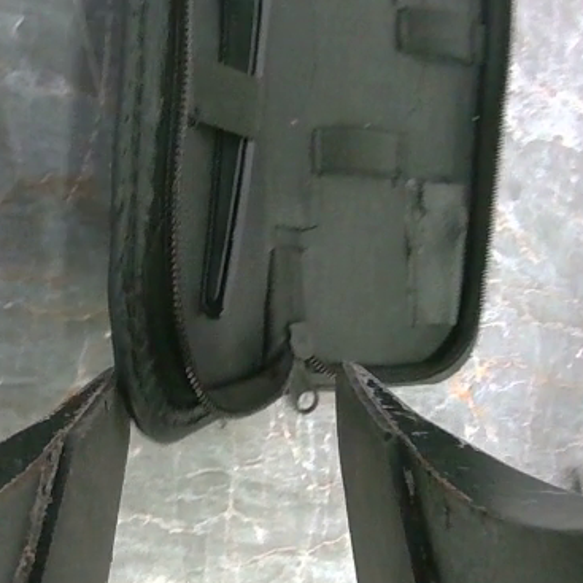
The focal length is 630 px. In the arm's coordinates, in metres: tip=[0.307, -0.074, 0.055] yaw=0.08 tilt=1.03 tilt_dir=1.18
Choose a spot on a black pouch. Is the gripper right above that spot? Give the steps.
Black pouch: pixel (315, 64)
Spot straight below the gripper: (207, 376)
Offset right in the picture ≈ 0.061 m
Offset up in the picture ≈ 0.100 m
Picture right, in the arm's axes = (cos(yaw), sin(yaw)) = (cos(0.08), sin(0.08)) = (0.997, 0.080)
Picture up, in the arm's axes = (-sin(yaw), cos(yaw)) = (-0.080, 0.997)
Move = offset right × picture right + offset up × picture up = 0.061 × (0.997, 0.080) + 0.100 × (-0.080, 0.997) = (0.053, 0.105) m
Target = tip + move = (0.307, -0.074) + (0.053, 0.105) = (0.360, 0.031) m
Distance to move = √(0.053² + 0.105²) = 0.118 m
Lined up (within 0.02 m)? 0.118 ≥ 0.02, so no
